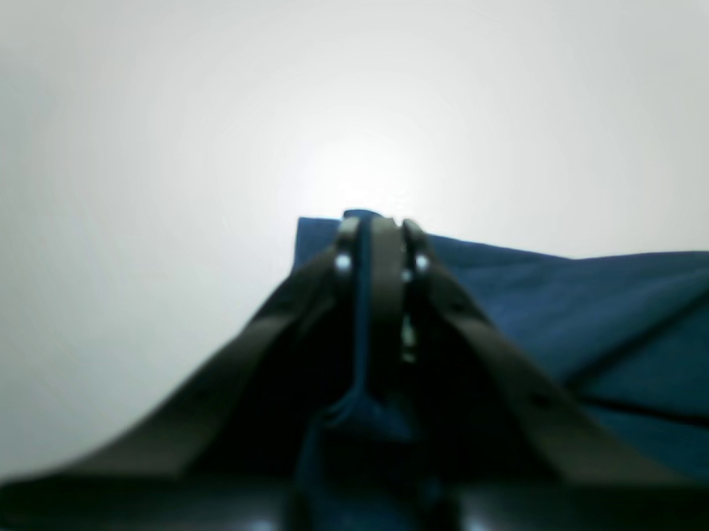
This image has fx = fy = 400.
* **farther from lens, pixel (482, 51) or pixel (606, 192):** pixel (482, 51)
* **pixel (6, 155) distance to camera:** 0.202 m
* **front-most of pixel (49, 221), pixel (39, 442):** pixel (39, 442)
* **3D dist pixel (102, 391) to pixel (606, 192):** 0.224 m
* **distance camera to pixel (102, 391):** 0.156 m
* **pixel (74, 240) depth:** 0.182 m
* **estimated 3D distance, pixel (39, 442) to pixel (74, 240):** 0.083 m
